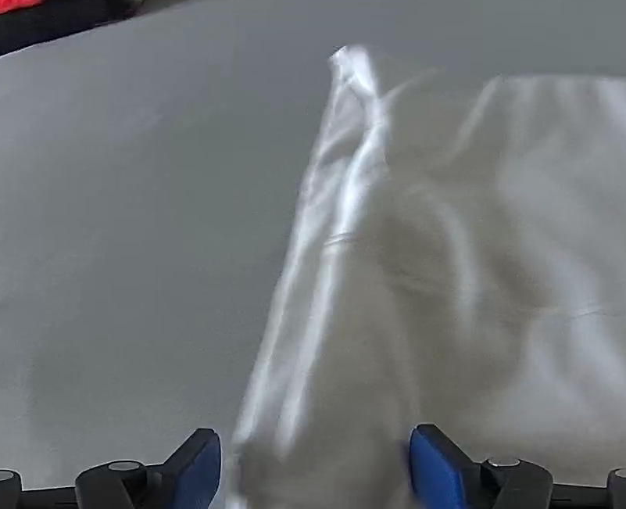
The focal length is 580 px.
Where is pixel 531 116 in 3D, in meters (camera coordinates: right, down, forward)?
(0.103, -0.066, 0.255)

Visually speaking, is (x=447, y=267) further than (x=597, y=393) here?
Yes

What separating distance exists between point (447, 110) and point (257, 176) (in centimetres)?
9.1

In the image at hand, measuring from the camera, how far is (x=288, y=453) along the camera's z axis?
0.147 metres

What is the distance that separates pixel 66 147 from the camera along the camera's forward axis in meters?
0.290

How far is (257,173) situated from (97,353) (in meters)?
0.106

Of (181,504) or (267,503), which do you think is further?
(267,503)

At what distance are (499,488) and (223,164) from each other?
204 mm

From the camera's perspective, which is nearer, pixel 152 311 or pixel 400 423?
pixel 400 423

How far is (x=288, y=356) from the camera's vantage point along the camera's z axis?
0.557ft

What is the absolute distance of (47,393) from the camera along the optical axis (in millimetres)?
187

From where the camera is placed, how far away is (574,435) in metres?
0.154

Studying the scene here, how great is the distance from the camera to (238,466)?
0.503 ft

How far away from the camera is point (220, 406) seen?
180mm

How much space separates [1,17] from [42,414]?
14.99 inches

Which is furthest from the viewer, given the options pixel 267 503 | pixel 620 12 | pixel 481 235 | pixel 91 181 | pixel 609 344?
pixel 620 12

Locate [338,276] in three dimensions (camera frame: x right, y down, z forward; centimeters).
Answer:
(0.8, 0.7, 18.2)

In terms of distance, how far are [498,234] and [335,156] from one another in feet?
0.251

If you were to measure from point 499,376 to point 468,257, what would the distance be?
0.149 feet

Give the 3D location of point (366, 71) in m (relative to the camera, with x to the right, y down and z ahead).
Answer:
(0.025, -0.087, 0.264)

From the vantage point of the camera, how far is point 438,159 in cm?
22.9

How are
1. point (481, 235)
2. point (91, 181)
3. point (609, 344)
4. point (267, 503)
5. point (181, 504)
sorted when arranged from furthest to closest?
point (91, 181) → point (481, 235) → point (609, 344) → point (267, 503) → point (181, 504)

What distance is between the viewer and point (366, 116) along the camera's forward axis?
0.247 meters
